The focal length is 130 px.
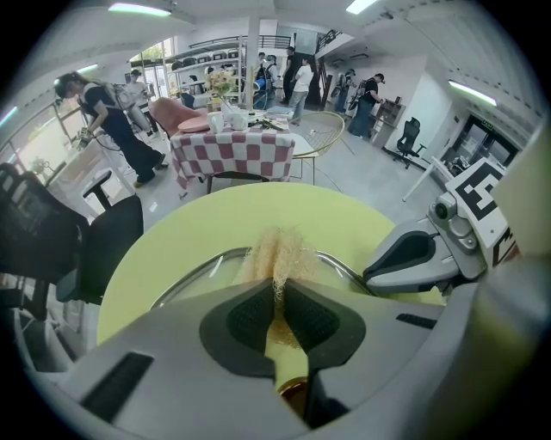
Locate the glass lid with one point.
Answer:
(211, 274)

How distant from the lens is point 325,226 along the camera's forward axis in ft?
0.647

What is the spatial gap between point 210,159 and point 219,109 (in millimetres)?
371

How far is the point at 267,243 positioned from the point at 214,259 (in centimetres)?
7.2

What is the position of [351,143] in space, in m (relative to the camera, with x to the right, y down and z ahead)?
(1.784, -1.704, 2.535)

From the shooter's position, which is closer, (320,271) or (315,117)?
(320,271)

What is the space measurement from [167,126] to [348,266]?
4.770ft

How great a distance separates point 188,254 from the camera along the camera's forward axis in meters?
0.146

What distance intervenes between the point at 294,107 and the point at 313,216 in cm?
325.7

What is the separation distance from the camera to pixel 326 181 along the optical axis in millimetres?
1516

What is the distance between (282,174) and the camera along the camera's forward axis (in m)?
0.698

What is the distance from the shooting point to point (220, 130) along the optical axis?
0.538m

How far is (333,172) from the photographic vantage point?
5.460 ft

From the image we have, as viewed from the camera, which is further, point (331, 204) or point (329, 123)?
point (329, 123)

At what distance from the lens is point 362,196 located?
57.40 inches

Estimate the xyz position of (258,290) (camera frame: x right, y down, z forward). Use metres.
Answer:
(-0.012, 0.053, 0.084)

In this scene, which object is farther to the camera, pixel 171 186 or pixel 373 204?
pixel 373 204

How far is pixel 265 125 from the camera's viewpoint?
616 millimetres
